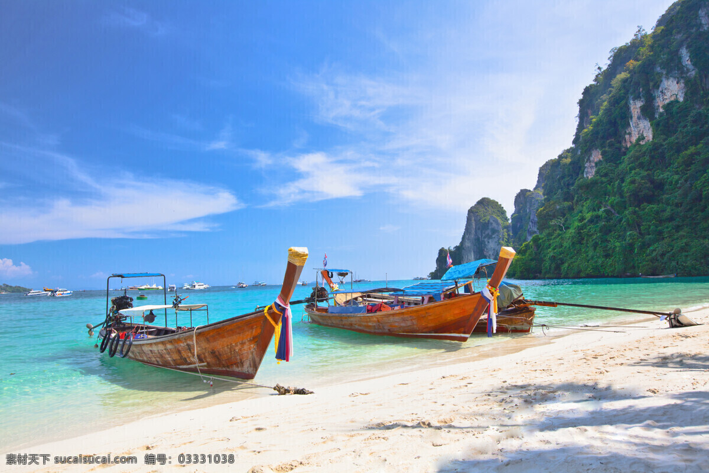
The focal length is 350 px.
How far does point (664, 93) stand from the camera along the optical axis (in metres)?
47.2

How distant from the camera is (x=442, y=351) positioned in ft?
32.4

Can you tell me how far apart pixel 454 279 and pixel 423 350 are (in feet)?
11.4

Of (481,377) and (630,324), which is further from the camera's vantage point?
(630,324)

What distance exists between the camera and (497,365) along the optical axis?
7270mm

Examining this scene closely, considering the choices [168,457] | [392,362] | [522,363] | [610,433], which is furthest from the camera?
[392,362]

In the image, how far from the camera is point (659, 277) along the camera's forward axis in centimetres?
3903

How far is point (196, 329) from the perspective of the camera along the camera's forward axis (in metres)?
7.52

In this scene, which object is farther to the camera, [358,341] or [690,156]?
[690,156]

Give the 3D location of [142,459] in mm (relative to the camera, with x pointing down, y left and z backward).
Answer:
(2422, 2306, -3797)

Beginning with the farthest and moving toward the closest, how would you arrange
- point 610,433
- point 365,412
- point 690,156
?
point 690,156 > point 365,412 > point 610,433

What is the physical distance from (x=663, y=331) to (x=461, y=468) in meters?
9.94

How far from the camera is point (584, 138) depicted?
6312 cm

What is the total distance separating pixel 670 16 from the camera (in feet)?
165

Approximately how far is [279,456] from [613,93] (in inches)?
2932

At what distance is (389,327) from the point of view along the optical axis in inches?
496

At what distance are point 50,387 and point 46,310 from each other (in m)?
36.1

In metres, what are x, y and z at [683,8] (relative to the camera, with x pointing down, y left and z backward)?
(-30.55, -44.18, -46.78)

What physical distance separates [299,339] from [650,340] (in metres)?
11.1

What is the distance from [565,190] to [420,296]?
6524 cm

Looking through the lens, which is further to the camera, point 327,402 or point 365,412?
point 327,402

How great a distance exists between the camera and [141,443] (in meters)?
4.35

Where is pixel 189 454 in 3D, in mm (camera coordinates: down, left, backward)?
(2321, 1755, -3719)
